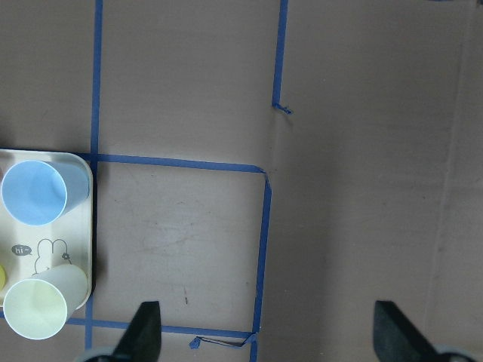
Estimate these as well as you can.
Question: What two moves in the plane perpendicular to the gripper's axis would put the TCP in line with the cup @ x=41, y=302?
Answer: Left: 11.4 inches, down: 5.5 inches.

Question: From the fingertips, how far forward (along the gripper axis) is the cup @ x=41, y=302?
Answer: 11.6 inches.

